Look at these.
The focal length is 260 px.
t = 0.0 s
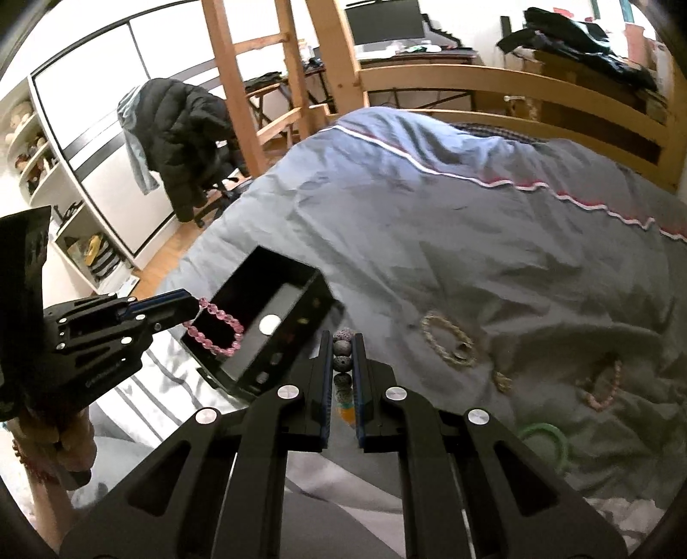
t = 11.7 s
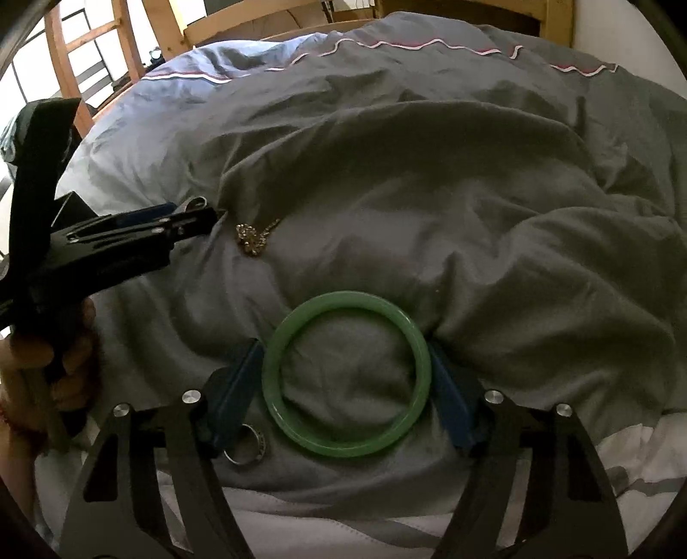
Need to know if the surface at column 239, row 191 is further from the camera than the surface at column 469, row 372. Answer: Yes
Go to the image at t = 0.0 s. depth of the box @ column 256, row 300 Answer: 37.8 centimetres
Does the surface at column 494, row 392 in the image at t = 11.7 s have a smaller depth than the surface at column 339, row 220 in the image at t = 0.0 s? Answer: Yes
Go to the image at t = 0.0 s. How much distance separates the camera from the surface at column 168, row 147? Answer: 97.7 centimetres
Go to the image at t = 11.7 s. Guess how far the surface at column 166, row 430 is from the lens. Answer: 5.4 centimetres
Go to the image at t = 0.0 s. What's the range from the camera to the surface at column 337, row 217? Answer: 41.0 centimetres
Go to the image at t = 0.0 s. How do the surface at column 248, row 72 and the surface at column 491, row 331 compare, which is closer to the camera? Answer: The surface at column 491, row 331
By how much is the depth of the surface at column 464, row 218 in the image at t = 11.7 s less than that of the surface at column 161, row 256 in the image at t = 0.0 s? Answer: 152.2 centimetres
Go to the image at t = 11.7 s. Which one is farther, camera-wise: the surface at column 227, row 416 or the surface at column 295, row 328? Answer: The surface at column 295, row 328
